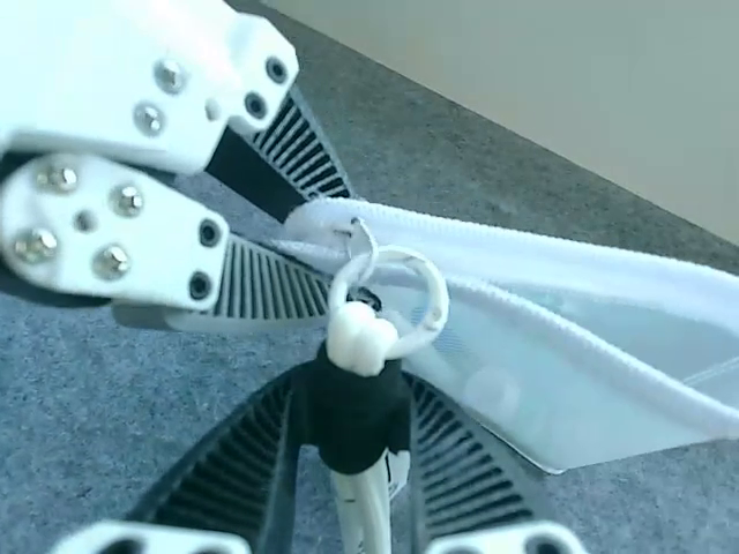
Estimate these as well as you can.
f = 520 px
What's the camera depth reading for the spot at (213, 21)?

0.088 metres

Relative to the camera, is the spot at (667, 195) farther off than the spot at (240, 43)?

yes

camera distance: the spot at (133, 441) less than the spot at (295, 109)?

no

If I'm looking through this camera, how far away is the spot at (398, 253)?

0.101 metres

Along the viewing direction, how far away is the spot at (337, 49)?

0.577 metres

